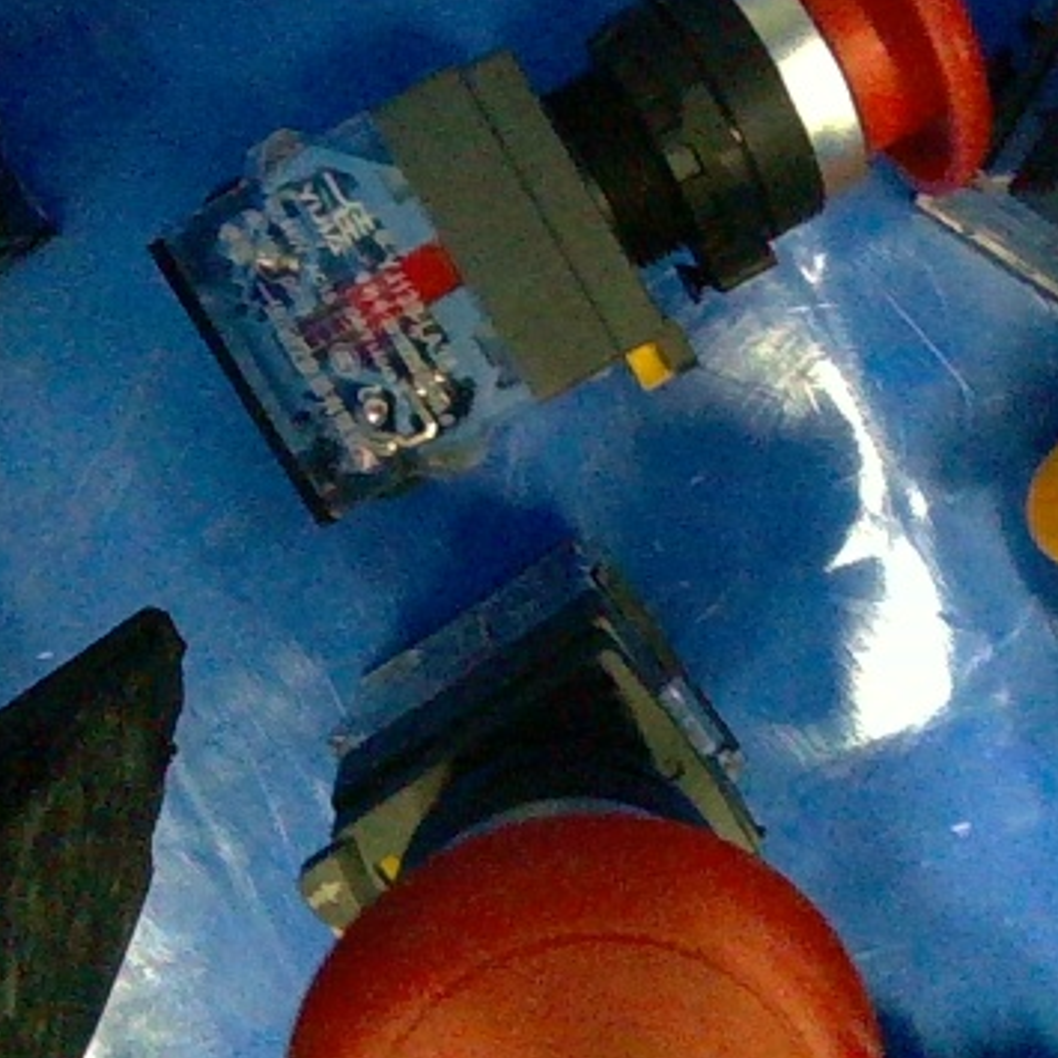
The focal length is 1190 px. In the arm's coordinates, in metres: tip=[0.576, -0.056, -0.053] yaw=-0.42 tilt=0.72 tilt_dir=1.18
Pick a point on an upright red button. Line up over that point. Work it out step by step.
Upright red button: at (597, 990)
Spot straight below the gripper: (648, 657)
Gap right in the picture ≈ -0.005 m
Gap up in the picture ≈ -0.019 m
Picture right, in the arm's axes = (cos(yaw), sin(yaw)) = (cos(-0.42), sin(-0.42)) = (0.913, -0.408)
Picture up, in the arm's axes = (-sin(yaw), cos(yaw)) = (0.408, 0.913)
Move = gap right · picture right + gap up · picture up = -0.005 · (0.913, -0.408) + (-0.019) · (0.408, 0.913) = (-0.012, -0.015) m
Target = tip + move = (0.576, -0.056) + (-0.012, -0.015) = (0.564, -0.071) m
Length of the move = √((-0.012)² + (-0.015)²) = 0.019 m
Lined up before the move (within 0.02 m)? 0.019 < 0.02, so yes
